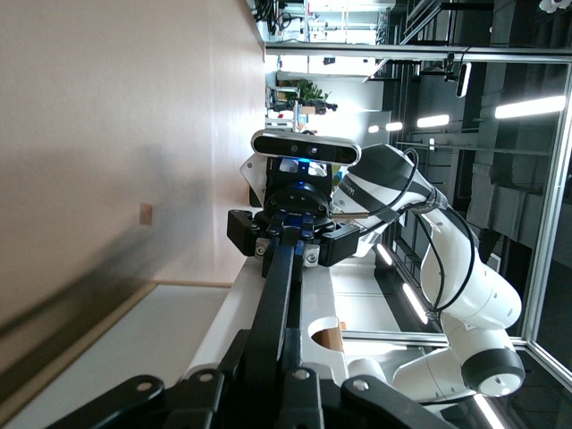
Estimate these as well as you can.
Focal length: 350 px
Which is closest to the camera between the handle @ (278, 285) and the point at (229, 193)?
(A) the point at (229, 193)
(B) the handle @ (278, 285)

(B) the handle @ (278, 285)

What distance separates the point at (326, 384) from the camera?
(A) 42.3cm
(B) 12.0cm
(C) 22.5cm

(B) 12.0cm

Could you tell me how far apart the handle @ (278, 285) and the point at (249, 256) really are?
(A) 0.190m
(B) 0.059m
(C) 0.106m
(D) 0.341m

(C) 0.106m

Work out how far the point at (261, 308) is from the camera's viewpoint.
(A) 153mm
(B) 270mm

(A) 153mm

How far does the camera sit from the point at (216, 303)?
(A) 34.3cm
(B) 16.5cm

(A) 34.3cm

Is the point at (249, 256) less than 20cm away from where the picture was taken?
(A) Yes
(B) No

(B) No

